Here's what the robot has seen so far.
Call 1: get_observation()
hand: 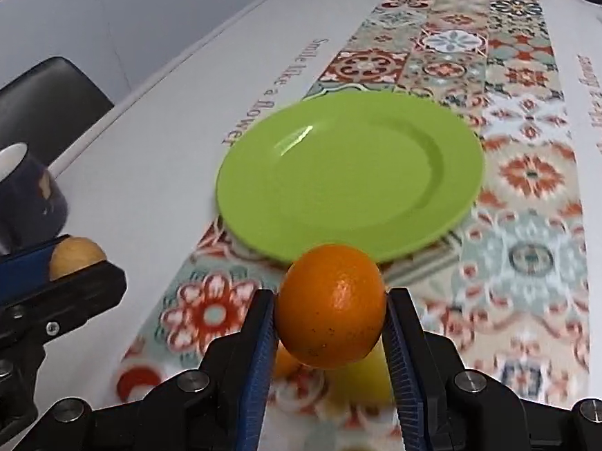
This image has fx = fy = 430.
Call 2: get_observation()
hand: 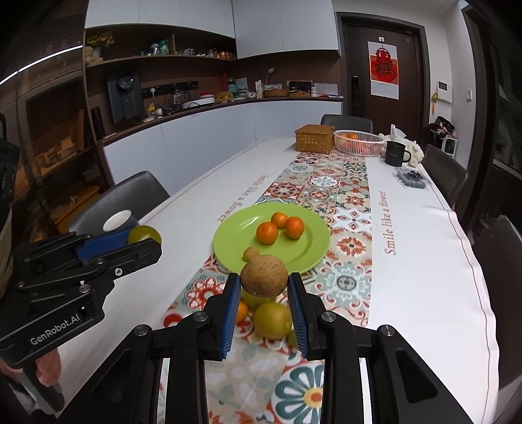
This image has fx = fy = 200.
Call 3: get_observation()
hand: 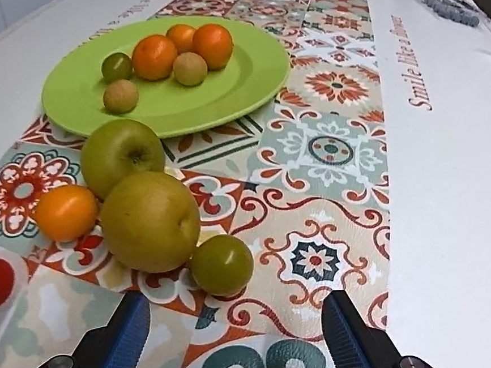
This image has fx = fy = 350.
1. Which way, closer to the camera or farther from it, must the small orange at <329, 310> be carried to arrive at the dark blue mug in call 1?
Farther.
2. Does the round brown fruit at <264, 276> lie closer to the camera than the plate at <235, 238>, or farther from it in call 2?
Closer.
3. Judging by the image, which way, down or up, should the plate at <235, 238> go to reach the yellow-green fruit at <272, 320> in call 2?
Down.
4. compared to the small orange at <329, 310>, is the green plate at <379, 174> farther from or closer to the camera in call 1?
Farther.
